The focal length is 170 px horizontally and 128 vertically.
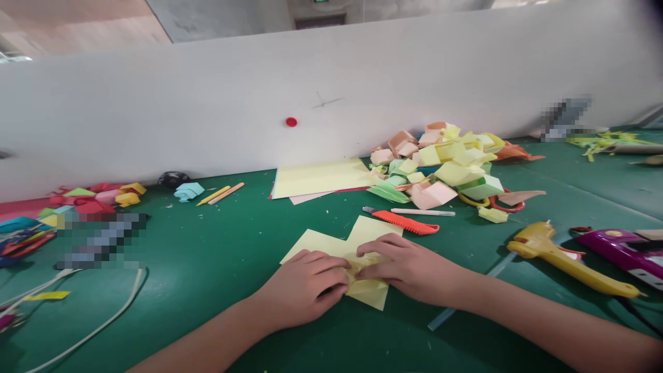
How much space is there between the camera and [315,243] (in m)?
0.321

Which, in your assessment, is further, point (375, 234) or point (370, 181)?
point (370, 181)

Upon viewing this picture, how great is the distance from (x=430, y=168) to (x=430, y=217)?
18.7 centimetres

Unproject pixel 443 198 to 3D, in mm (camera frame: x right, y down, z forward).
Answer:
(229, 26, 322)

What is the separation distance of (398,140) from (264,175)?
470 mm

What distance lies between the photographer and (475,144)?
1.225ft

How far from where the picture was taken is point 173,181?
1.690 feet

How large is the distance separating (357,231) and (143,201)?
26.34 inches

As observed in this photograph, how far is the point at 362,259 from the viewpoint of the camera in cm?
27.9

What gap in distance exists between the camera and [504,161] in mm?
501

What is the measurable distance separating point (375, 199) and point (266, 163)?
16.17 inches

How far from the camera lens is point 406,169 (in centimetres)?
40.1

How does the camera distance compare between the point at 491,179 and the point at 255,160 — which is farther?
the point at 255,160

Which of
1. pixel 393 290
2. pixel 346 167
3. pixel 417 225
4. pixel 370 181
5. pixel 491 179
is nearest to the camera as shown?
pixel 393 290

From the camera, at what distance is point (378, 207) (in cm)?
38.5

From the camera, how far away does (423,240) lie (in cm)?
30.5

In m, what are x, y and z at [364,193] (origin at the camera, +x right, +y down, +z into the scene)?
(0.100, 0.017, 0.431)

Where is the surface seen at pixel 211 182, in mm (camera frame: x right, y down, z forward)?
(-391, -29, 566)

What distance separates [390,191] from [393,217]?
0.315 ft

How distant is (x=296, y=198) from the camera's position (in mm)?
444

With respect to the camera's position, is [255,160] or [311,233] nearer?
[311,233]

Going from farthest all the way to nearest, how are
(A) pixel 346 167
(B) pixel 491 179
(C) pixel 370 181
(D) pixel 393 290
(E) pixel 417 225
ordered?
(A) pixel 346 167 → (C) pixel 370 181 → (B) pixel 491 179 → (E) pixel 417 225 → (D) pixel 393 290

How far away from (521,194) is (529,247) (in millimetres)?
178
